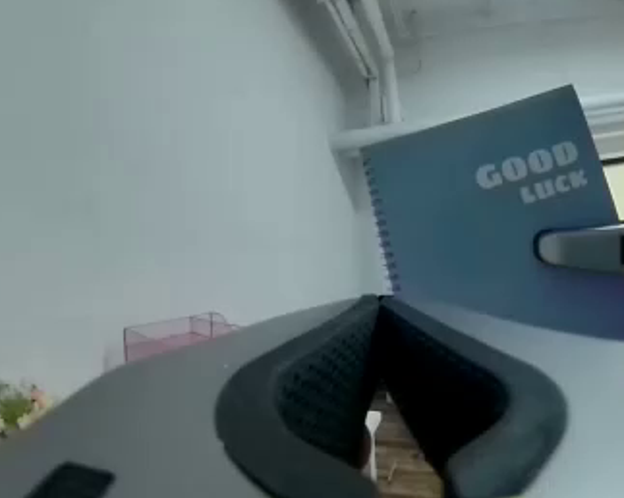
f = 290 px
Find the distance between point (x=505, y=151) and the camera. I'd say 0.19m.
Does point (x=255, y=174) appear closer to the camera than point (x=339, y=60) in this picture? yes
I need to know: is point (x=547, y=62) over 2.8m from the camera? no
